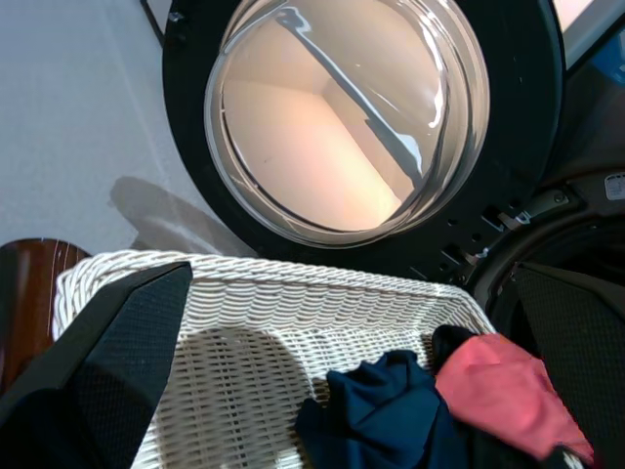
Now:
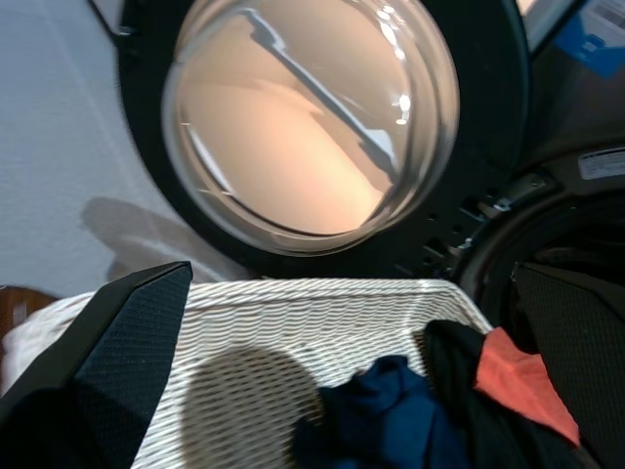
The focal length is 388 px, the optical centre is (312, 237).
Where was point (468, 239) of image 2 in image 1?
[485, 249]
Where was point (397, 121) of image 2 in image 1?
[430, 124]
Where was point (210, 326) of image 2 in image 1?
[231, 299]
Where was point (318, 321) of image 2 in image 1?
[332, 310]
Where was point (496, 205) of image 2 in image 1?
[517, 217]
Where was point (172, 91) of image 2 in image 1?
[215, 77]
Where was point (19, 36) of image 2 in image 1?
[69, 18]
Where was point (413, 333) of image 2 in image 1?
[422, 336]
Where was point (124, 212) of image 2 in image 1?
[150, 194]
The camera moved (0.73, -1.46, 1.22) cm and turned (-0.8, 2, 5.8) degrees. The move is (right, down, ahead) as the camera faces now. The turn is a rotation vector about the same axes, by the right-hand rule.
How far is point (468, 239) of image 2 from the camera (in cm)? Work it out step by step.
Same point in image 1: (485, 249)
Lens distortion: small
With the camera's turn undone = (485, 249) rotated by (0.8, -2, -5.8) degrees = (469, 227)
Disparity in y = 227 − 239 = -12 px
Pixels from centre = 227 − 237 = -10 px
Depth = (focal length × move down − pixels from centre × move ahead) / disparity = (388 × (-1.46) − (-10) × 1.22) / (-12) = (-566.48 − (-12.2)) / (-12) = -554.28 / (-12) = 46.2 cm
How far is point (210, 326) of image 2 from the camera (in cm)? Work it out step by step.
Same point in image 1: (231, 299)
Lens distortion: small
With the camera's turn undone = (231, 299) rotated by (0.8, -2, -5.8) degrees = (223, 303)
Disparity in y = 303 − 326 = -23 px
Pixels from centre = 303 − 237 = 66 px
Depth = (focal length × move down − pixels from centre × move ahead) / disparity = (388 × (-1.46) − 66 × 1.22) / (-23) = (-566.48 − 80.52) / (-23) = -647 / (-23) = 28.1 cm
